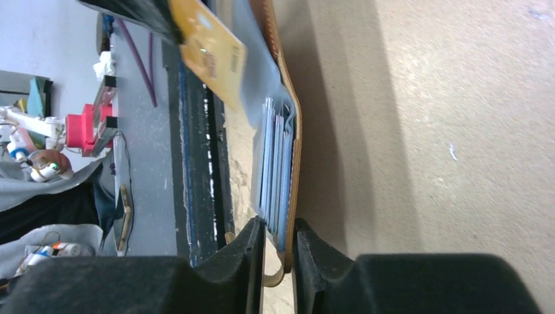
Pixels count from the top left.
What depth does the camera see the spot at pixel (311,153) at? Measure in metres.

0.192

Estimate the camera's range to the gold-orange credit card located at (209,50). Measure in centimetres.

16.2

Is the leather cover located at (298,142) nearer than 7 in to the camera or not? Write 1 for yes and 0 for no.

1

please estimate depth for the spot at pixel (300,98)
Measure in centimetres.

20.0

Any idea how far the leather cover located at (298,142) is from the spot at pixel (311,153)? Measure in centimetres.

6.4

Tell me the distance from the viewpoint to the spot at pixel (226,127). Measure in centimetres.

28.9

